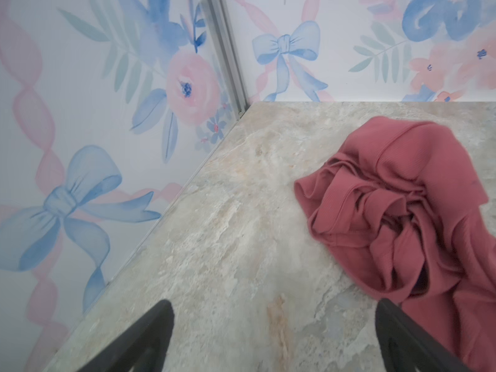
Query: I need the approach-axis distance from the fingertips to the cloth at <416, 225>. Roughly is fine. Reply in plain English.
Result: Around 8 cm forward.
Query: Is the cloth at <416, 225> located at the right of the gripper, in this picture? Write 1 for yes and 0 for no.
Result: 1
